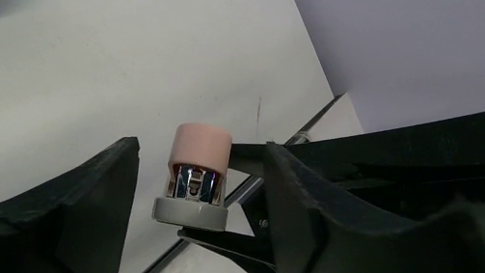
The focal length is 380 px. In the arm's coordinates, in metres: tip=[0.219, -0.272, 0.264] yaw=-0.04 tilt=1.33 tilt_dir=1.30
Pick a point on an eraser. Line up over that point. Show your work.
Eraser: pixel (198, 166)
Going straight down, the gripper lands at: (198, 149)
Offset right in the picture ≈ -0.008 m
Offset up in the picture ≈ -0.009 m
Picture right, in the arm's axes = (cos(yaw), sin(yaw)) = (cos(-0.04), sin(-0.04)) = (0.999, -0.040)
Picture up, in the arm's axes = (-sin(yaw), cos(yaw)) = (0.040, 0.999)
Move = offset right × picture right + offset up × picture up = -0.008 × (0.999, -0.040) + (-0.009) × (0.040, 0.999) = (-0.008, -0.009) m
Goal = tip + move = (0.219, -0.272) + (-0.008, -0.009) = (0.211, -0.281) m
Distance to move = √((-0.008)² + (-0.009)²) = 0.012 m
Lined up already (within 0.02 m)? 0.012 < 0.02, so yes
